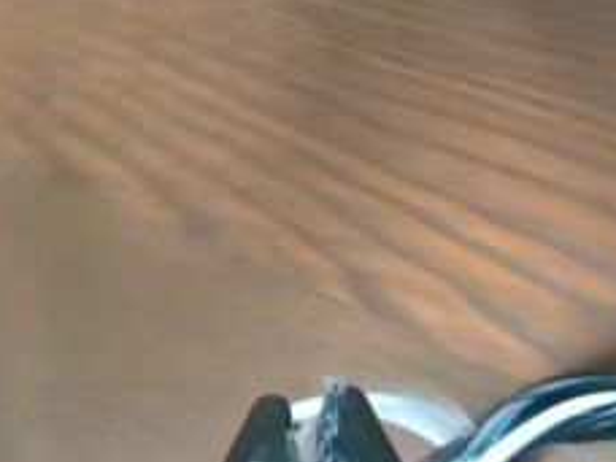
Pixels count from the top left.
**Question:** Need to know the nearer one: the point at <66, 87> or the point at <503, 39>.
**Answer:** point at <503, 39>

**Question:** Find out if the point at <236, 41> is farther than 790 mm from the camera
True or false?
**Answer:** false

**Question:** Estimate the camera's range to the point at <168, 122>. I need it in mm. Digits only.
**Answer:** 376

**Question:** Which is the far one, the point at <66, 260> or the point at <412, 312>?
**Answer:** point at <66, 260>

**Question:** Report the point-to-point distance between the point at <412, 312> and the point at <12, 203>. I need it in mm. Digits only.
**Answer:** 213

